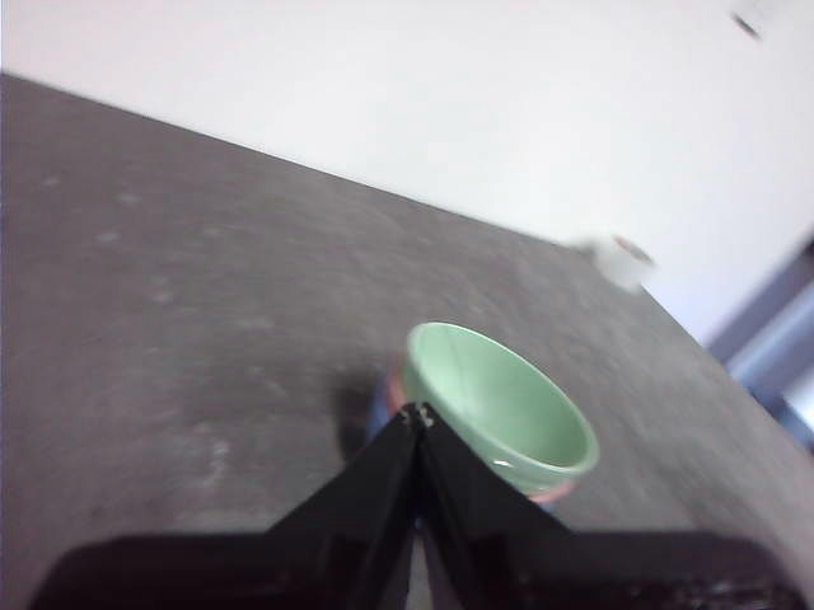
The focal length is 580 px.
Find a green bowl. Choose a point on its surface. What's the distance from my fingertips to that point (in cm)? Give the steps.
Where the fingertips would meet: pixel (421, 444), depth ~ 12.3 cm
Green bowl: pixel (501, 406), depth ~ 47.3 cm
Ahead = object depth - fingertip depth = 47.3 - 12.3 = 35.0 cm
Right of the fingertips ~ 6.9 cm
Down from the fingertips ~ 5.3 cm
Straight-line distance = sqrt(ahead**2 + right**2 + down**2) = sqrt(35.0**2 + 6.9**2 + 5.3**2) = 36.1 cm
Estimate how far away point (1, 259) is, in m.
0.431
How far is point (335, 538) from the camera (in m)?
0.059
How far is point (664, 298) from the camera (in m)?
1.293
